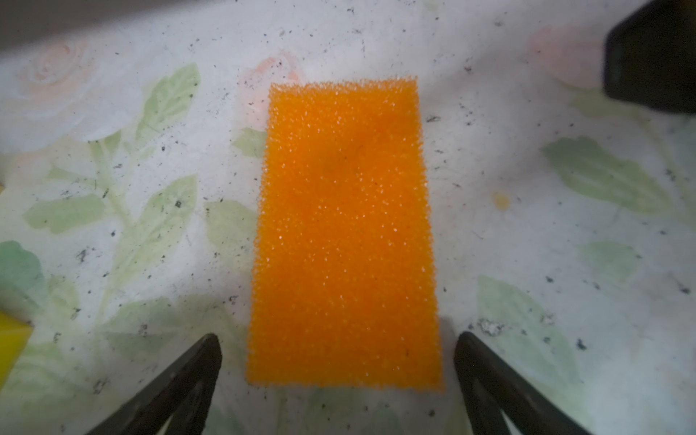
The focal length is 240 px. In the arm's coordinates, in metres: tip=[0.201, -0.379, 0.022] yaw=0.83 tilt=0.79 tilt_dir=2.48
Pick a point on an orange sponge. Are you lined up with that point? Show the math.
Orange sponge: at (344, 325)
Spot straight below the gripper: (338, 347)
Offset right in the picture: about 0.002 m
Offset up in the picture: about 0.008 m
Picture right, in the arm's axes = (cos(yaw), sin(yaw)) = (cos(0.83), sin(0.83)) = (0.675, 0.738)
Picture up, in the arm's axes = (-sin(yaw), cos(yaw)) = (-0.738, 0.675)
Move = offset right * picture right + offset up * picture up = 0.002 * (0.675, 0.738) + 0.008 * (-0.738, 0.675) = (-0.005, 0.007) m
New position = tip + move = (0.201, -0.379) + (-0.005, 0.007) = (0.196, -0.372) m
Length of the move = sqrt((-0.005)^2 + 0.007^2) = 0.009 m
Lined up (within 0.02 m)? 0.009 < 0.02, so yes
